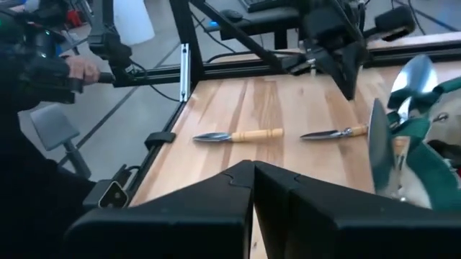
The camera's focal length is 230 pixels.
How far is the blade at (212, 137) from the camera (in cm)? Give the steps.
Actual size: about 7.1 cm
Edge pixels: (194, 137), (230, 137)
Apparent size = 230 - 194 = 36 px
Depth = focal length * actual size / apparent size = 230 * 7.1 / 36 = 45.4 cm
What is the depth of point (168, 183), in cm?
37.9
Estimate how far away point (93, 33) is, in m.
0.62
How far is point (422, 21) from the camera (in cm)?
304.4
